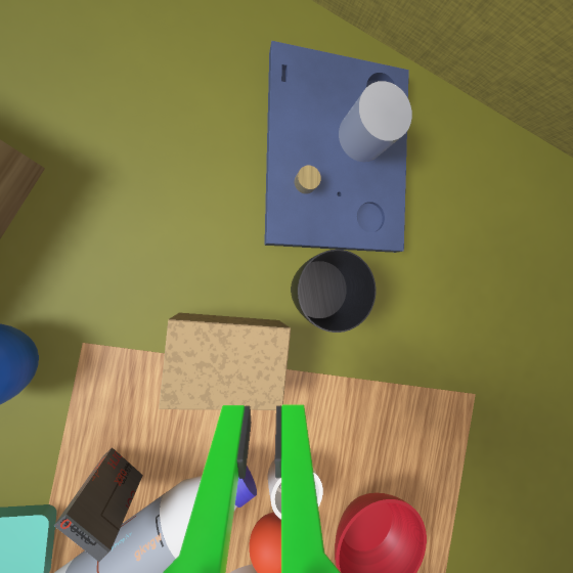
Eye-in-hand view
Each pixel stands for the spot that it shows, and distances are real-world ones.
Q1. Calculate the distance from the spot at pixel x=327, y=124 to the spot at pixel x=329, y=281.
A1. 0.133 metres

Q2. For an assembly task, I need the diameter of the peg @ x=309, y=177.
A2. 0.019 metres

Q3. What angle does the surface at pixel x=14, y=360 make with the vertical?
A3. 23 deg

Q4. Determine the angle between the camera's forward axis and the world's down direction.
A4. 12 deg

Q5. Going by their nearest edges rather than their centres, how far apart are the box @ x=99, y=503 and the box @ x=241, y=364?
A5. 0.062 metres

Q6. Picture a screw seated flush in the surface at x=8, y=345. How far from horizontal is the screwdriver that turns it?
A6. 21 deg

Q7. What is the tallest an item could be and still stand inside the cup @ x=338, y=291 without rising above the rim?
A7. 0.040 metres

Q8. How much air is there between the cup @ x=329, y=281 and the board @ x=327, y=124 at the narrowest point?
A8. 0.010 metres

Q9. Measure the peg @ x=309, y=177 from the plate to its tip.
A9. 0.012 metres

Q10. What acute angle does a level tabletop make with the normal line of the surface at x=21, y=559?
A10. 90 deg

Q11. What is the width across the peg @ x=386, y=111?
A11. 0.043 metres

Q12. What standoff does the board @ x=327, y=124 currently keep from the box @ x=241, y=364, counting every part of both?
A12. 0.062 metres

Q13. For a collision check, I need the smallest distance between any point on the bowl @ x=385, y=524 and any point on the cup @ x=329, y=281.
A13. 0.146 metres

